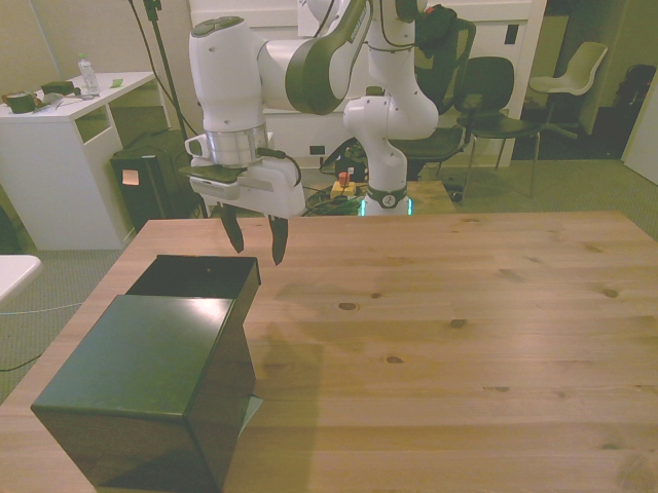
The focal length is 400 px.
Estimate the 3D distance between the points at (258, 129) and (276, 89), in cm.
6.1
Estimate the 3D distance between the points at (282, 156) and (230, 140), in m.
0.071
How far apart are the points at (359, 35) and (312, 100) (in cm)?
15.0
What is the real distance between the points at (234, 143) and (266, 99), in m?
0.090
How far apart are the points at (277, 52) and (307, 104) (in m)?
0.081
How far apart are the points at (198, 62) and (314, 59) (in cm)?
14.2
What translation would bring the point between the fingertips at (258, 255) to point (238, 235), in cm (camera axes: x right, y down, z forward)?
-3.6, -3.3, 0.5
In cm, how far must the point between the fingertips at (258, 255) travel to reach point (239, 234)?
5.0
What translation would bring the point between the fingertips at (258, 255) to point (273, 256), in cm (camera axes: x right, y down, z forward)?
3.1, 0.1, -4.0
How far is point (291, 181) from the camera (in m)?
0.553
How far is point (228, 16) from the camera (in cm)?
50.8
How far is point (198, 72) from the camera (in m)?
0.503
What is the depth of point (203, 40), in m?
0.485
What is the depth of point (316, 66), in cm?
51.6
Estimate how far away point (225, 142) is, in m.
0.539
